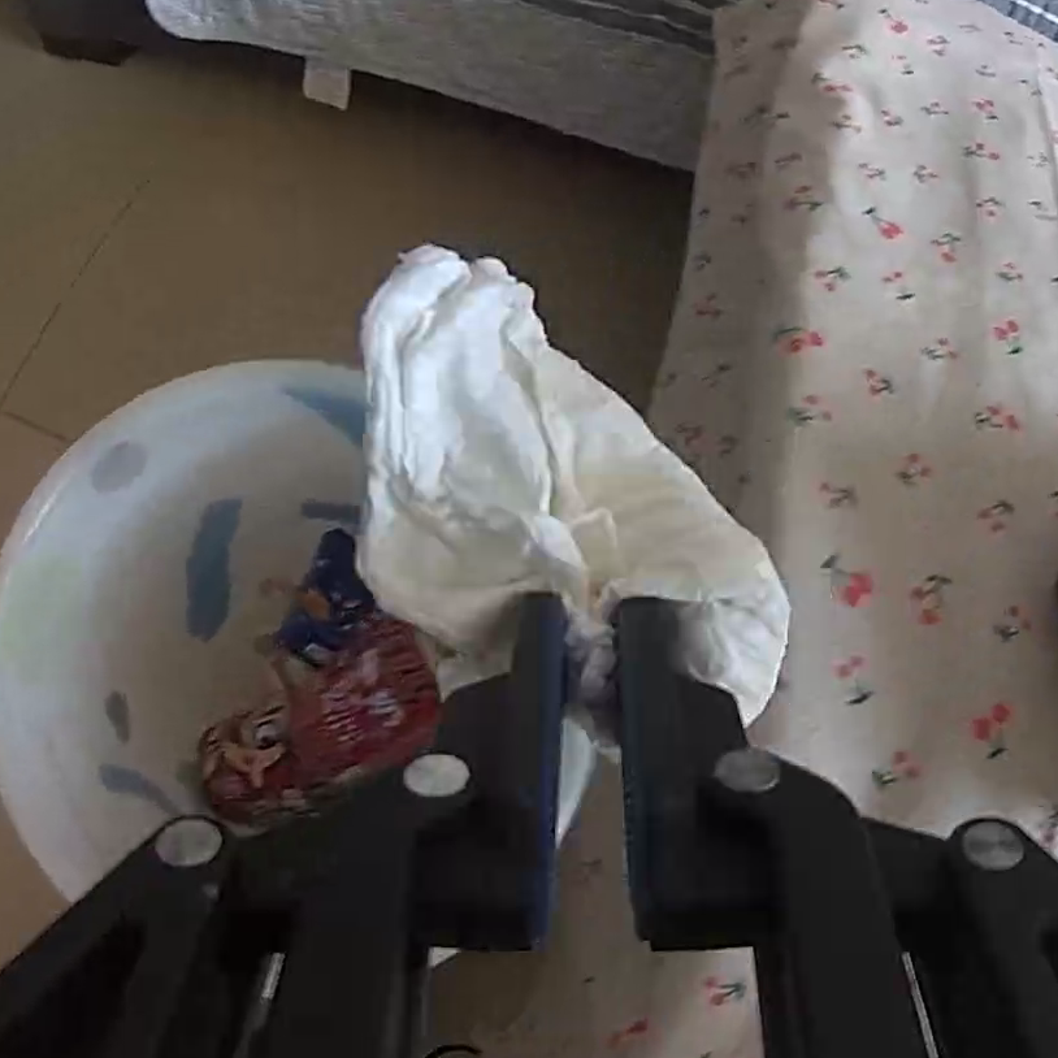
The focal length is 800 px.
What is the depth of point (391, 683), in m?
0.24
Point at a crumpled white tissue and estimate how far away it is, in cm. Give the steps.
Position in the image: (519, 473)
Edge pixels: (420, 630), (647, 425)
Size in the image = √((647 − 420)² + (630 − 425)²) = 306 px
Real size ≈ 4.8 cm
Depth = focal length × real size / size in the image = 800 × 4.8 / 306 = 12.5 cm
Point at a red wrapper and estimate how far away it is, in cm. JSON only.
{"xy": [325, 735], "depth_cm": 25.2}
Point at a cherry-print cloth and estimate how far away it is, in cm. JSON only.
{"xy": [949, 328], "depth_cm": 27.9}
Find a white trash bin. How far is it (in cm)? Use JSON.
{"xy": [100, 589], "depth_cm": 23.6}
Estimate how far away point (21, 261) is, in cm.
57.2
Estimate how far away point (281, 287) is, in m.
0.60
